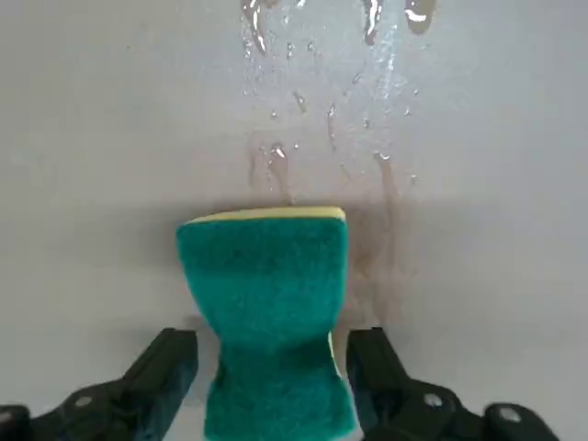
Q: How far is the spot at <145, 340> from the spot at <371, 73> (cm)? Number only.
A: 16.8
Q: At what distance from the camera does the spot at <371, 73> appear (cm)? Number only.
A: 14.8
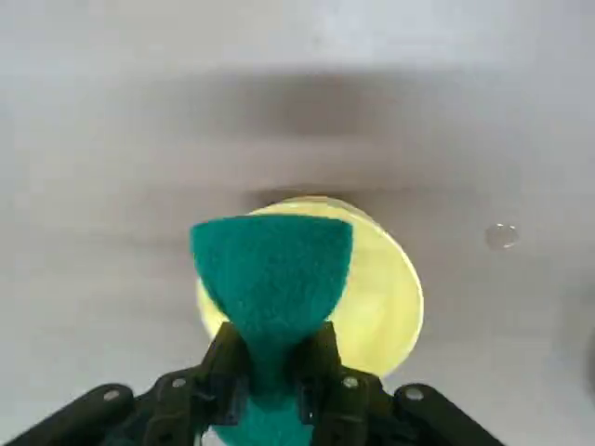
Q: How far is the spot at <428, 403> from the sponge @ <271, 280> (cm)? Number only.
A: 5.8
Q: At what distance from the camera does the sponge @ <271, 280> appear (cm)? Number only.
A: 12.0
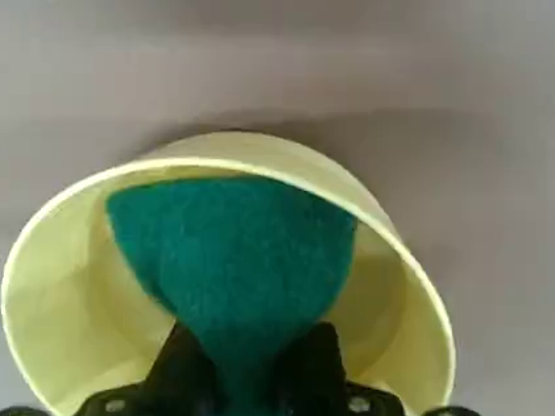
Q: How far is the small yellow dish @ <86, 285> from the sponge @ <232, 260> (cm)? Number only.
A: 6.1
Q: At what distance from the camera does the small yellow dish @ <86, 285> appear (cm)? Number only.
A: 15.9
